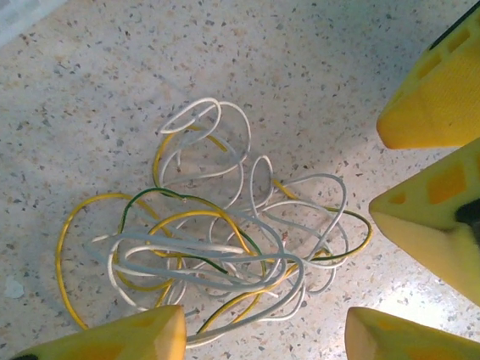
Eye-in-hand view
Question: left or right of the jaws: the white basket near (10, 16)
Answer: Left

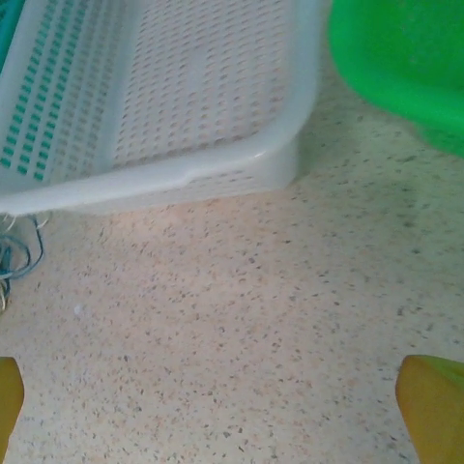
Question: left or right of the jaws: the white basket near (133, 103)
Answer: Left

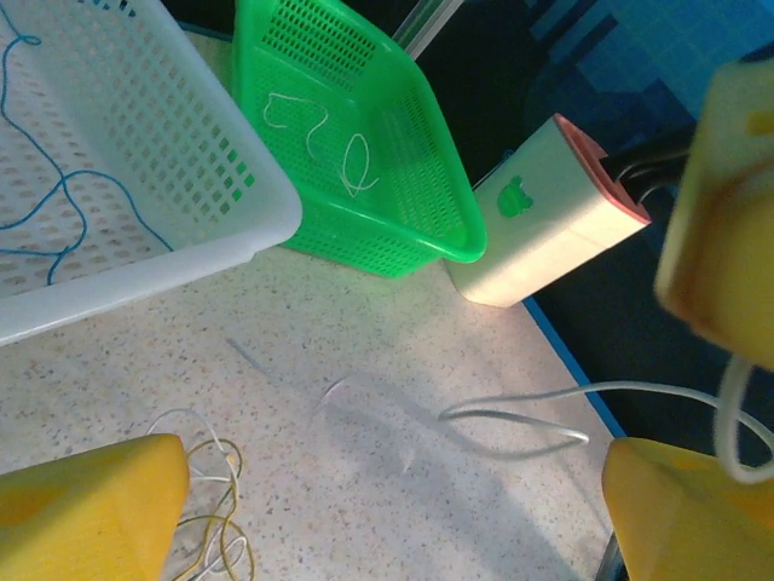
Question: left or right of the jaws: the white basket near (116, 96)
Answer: Left

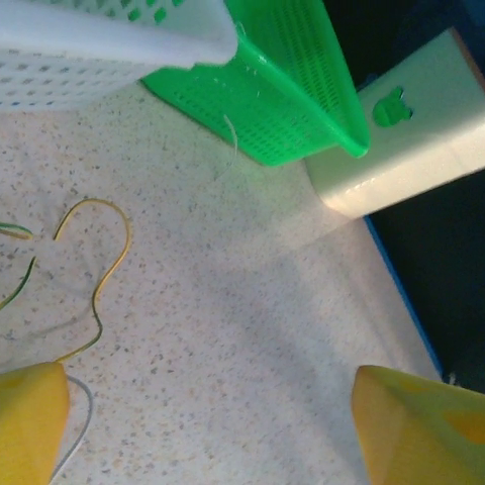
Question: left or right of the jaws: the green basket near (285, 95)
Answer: Right

